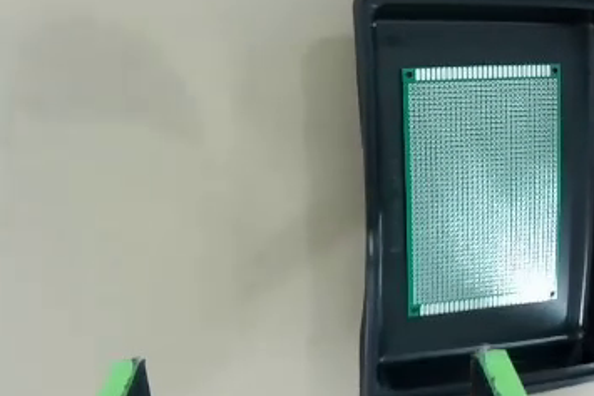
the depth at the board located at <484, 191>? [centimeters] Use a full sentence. Relative to the camera, the board located at <484, 191> sits at a depth of 28.3 centimeters.
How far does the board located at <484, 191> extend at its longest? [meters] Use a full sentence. In real life, the board located at <484, 191> is about 0.121 meters long.
